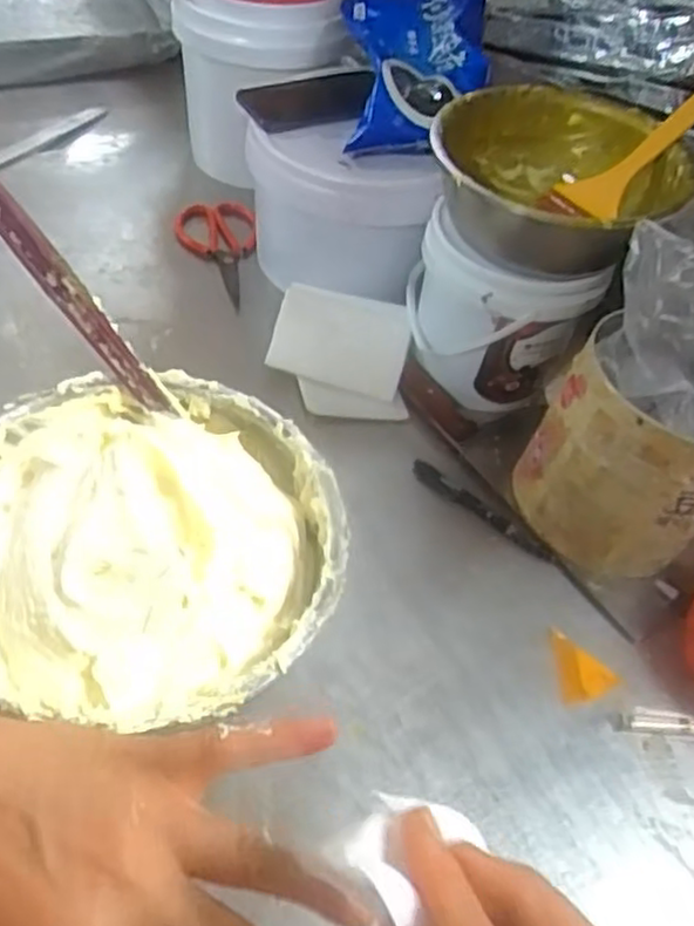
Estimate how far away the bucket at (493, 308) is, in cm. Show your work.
Opposite edges: (425, 227), (603, 298)
Real span parallel to the image plane ~ 17.7 cm
Span in the image = sqrt((603 - 425)**2 + (298 - 227)**2) = 192 px
Focal length ~ 800 px
Depth = focal length * real span / span in the image = 800 * 17.7 / 192 = 73.8 cm
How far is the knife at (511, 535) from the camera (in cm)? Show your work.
Opposite edges: (412, 470), (634, 639)
Real span parallel to the image plane ~ 23.2 cm
Span in the image = sqrt((634 - 412)**2 + (639 - 470)**2) = 279 px
Depth = focal length * real span / span in the image = 800 * 23.2 / 279 = 66.5 cm
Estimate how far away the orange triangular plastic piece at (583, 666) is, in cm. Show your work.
Opposite edges: (549, 635), (617, 686)
Real span parallel to the image plane ~ 6.3 cm
Span in the image = sqrt((617 - 549)**2 + (686 - 635)**2) = 85 px
Depth = focal length * real span / span in the image = 800 * 6.3 / 85 = 59.3 cm
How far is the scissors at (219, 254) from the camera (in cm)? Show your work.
Opposite edges: (236, 202), (236, 312)
Real span parallel to the image plane ~ 12.3 cm
Span in the image = 312 - 202 = 110 px
Depth = focal length * real span / span in the image = 800 * 12.3 / 110 = 89.5 cm
